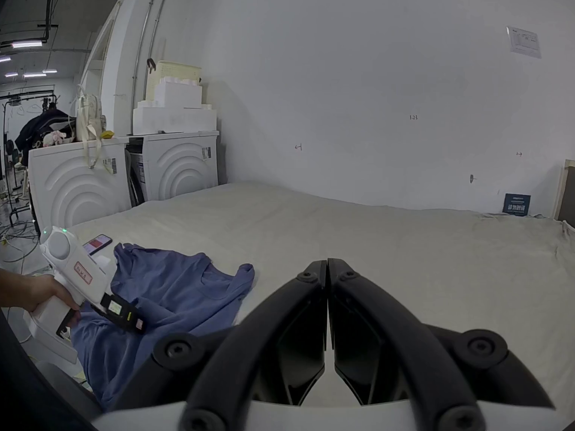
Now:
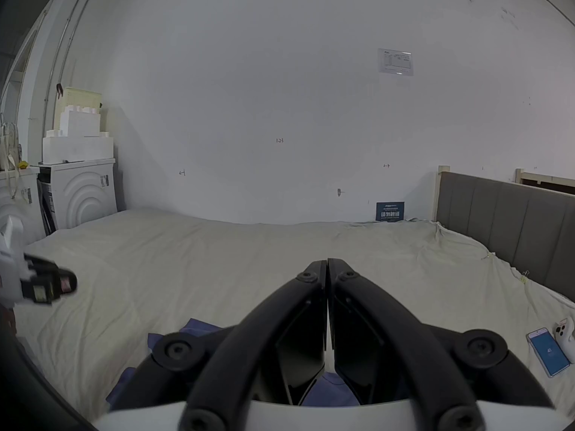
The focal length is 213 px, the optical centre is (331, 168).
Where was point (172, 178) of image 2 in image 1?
[285, 152]
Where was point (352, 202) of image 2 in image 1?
[483, 191]
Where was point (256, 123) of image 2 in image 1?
[387, 97]
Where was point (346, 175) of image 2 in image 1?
[480, 161]
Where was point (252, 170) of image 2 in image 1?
[382, 147]
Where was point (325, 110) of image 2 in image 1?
[462, 88]
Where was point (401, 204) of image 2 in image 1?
[527, 198]
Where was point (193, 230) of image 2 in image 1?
[314, 209]
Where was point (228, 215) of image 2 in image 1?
[348, 194]
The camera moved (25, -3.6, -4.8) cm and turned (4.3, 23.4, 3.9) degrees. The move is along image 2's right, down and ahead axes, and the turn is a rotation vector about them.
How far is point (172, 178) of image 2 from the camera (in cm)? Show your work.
Same point in image 1: (285, 152)
Lens distortion: too large to triangulate
Depth: about 113.0 cm
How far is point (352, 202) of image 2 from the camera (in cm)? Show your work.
Same point in image 1: (483, 191)
Lens distortion: too large to triangulate
Depth: about 121.8 cm
